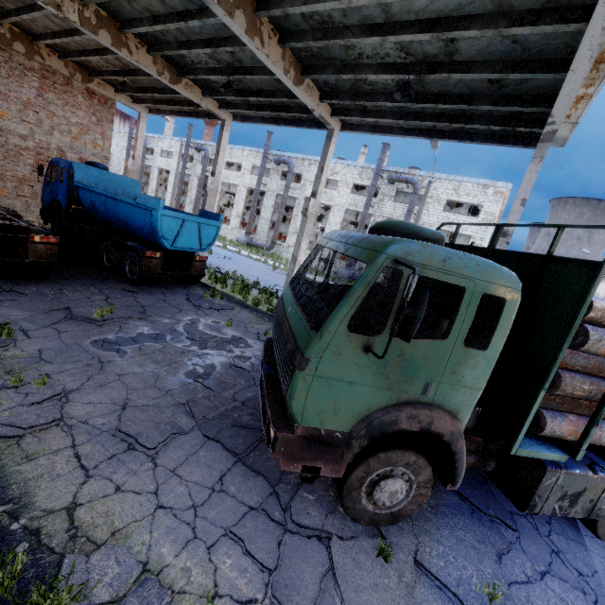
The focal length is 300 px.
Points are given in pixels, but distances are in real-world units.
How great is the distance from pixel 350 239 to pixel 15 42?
1867 centimetres

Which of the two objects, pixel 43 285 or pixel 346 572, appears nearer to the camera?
pixel 346 572

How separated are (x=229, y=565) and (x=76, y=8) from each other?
1426 cm

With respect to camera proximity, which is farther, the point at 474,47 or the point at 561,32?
the point at 474,47

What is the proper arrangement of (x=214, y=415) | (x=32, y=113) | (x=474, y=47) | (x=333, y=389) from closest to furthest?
(x=333, y=389) → (x=214, y=415) → (x=474, y=47) → (x=32, y=113)

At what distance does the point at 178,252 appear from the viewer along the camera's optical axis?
37.7 feet

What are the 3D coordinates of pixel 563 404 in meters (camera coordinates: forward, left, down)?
(3.89, -3.36, 1.31)

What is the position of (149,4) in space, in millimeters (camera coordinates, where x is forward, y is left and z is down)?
(8672, 4377, -8550)

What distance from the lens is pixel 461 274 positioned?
3.21 m

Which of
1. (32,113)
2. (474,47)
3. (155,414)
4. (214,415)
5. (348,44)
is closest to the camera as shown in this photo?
(155,414)

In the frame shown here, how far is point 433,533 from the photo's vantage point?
164 inches

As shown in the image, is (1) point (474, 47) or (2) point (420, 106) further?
(2) point (420, 106)

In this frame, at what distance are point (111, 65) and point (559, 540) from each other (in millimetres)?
21236

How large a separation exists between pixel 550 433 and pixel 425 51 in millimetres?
8362

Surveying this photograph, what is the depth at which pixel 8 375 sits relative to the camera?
4957 millimetres

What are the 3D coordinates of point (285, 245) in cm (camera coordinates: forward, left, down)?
(3475, 190, -657)

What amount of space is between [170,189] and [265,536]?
48.7 meters

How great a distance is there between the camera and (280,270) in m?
24.9

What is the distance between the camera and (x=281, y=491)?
4.18 metres

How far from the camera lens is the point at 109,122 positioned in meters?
17.2

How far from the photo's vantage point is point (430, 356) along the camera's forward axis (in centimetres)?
338

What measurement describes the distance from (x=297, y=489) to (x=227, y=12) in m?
9.59

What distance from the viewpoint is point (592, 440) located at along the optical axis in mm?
3900
